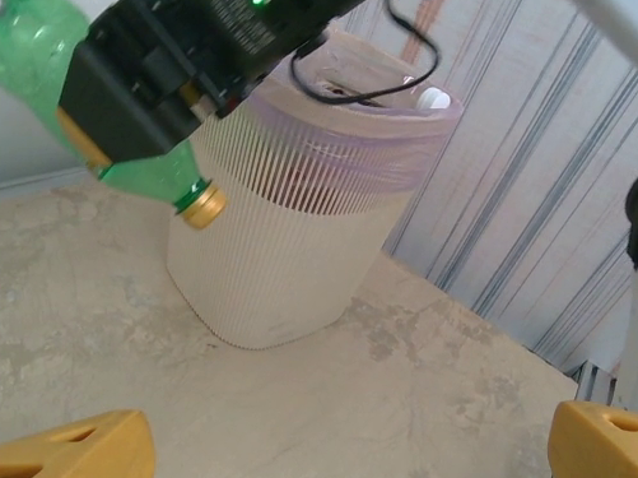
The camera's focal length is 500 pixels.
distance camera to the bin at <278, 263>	0.480 m
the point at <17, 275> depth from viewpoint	0.539 m
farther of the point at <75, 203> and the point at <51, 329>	the point at <75, 203>
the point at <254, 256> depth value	0.478 m
